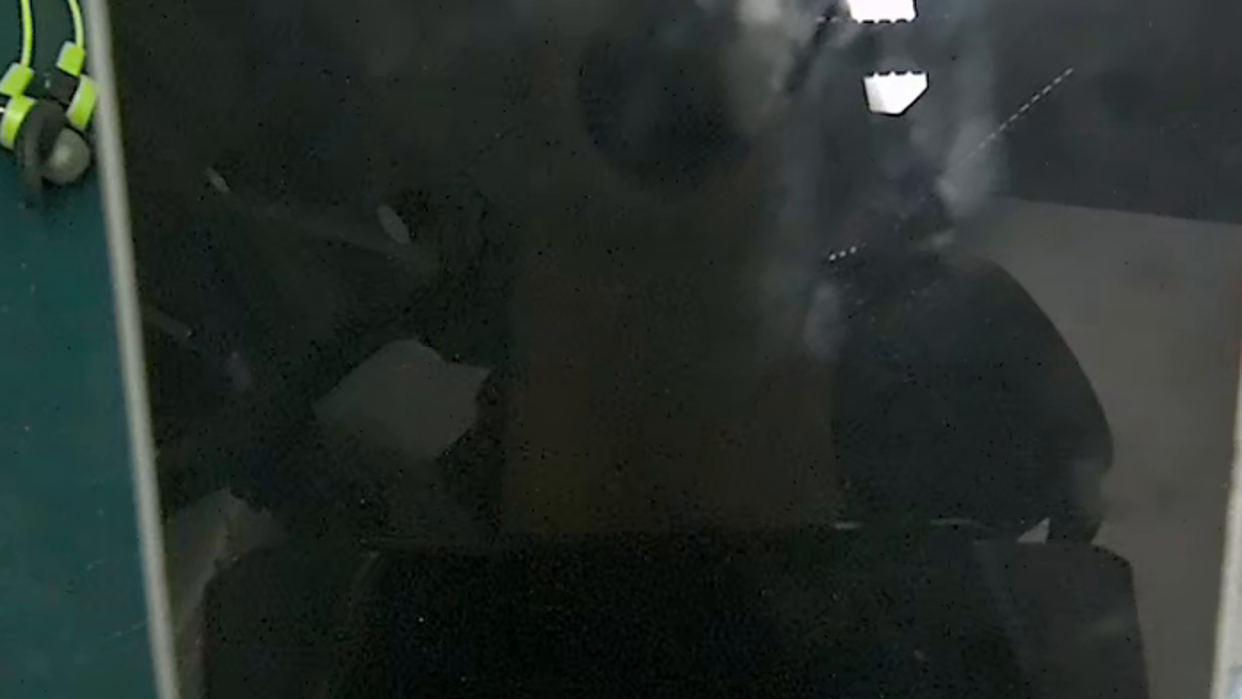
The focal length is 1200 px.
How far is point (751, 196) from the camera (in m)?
0.07
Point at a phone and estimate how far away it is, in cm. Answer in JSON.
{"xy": [685, 125], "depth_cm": 7.4}
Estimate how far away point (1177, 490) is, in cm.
7.9
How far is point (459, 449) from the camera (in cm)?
7.7
